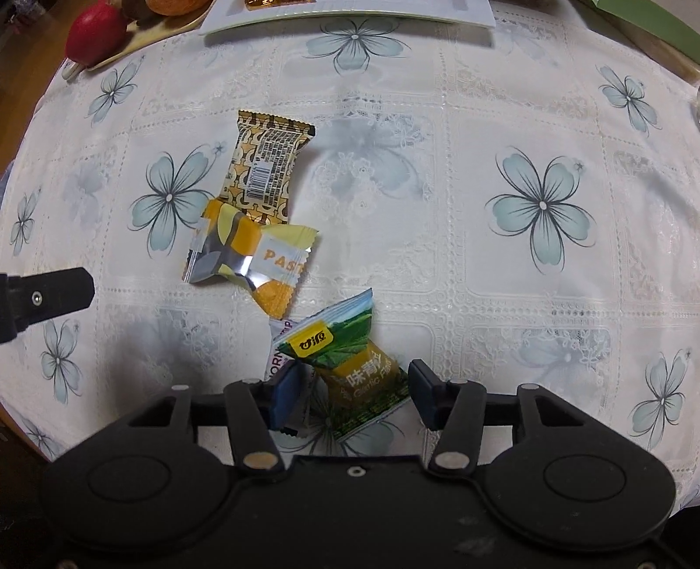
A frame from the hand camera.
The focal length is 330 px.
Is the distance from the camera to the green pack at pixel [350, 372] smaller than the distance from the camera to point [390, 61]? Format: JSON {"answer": true}
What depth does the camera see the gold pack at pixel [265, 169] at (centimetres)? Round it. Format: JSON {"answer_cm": 17}
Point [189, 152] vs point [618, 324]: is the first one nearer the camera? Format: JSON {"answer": false}
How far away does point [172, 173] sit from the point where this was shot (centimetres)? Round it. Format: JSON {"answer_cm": 19}
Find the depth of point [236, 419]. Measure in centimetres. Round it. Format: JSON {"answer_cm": 7}
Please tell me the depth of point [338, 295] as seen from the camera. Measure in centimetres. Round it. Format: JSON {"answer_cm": 18}
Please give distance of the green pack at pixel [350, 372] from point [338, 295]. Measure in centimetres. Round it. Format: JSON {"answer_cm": 4}
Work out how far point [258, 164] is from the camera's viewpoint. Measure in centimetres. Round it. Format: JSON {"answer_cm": 17}
